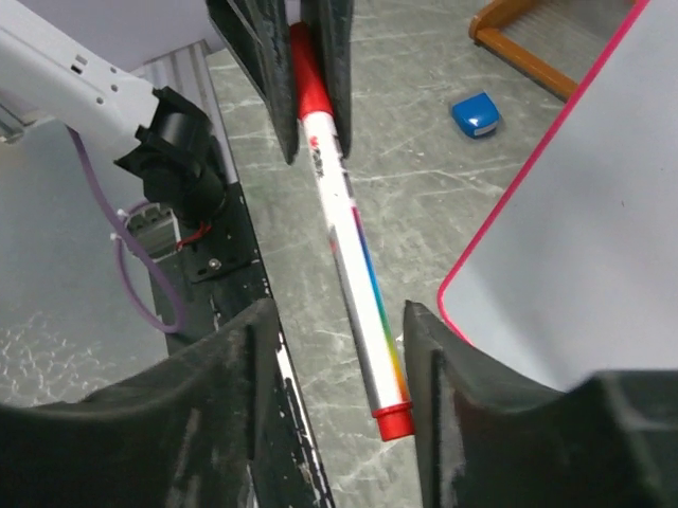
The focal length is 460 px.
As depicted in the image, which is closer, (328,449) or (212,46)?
(328,449)

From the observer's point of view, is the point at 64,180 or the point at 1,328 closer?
the point at 1,328

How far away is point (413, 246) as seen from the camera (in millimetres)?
481

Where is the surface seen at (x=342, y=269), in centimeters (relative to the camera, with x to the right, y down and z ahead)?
(0.1, 0.4, 12.7)

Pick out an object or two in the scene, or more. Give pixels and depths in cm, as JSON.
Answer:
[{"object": "blue eraser", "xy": [477, 113], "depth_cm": 51.5}]

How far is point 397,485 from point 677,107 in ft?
1.120

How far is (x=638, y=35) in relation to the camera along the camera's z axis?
0.832 feet

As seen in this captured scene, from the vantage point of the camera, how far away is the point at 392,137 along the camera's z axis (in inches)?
21.64

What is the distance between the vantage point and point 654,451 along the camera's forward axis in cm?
3.3

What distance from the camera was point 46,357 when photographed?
509mm

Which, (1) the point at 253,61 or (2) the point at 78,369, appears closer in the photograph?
(1) the point at 253,61

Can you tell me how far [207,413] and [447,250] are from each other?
0.402 m

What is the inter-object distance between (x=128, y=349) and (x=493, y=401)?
1.639 ft

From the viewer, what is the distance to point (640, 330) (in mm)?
283

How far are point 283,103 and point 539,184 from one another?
0.754 ft

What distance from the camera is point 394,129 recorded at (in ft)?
1.820

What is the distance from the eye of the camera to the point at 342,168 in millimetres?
140

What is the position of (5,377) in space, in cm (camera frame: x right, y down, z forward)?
(-35.9, 13.3, 50.8)
